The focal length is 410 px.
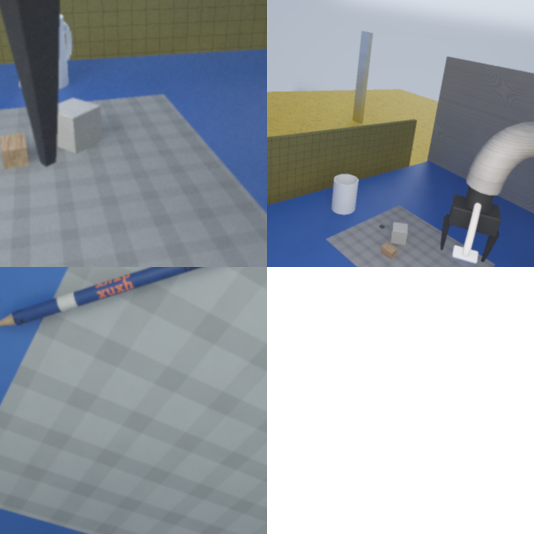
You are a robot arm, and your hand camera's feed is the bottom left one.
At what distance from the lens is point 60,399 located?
246 mm

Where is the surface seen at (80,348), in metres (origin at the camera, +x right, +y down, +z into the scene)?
(-0.029, -0.029, 0.222)

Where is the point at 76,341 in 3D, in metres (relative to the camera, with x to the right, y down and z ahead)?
(-0.031, -0.032, 0.219)

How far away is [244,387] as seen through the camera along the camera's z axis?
24.4cm

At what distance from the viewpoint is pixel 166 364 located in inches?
9.09

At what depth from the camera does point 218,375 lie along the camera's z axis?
23.7 centimetres

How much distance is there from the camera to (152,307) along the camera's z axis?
0.21 meters

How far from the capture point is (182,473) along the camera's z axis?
295mm

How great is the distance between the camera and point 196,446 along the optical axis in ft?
0.91

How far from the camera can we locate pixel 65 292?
200 millimetres

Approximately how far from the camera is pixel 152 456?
0.926ft
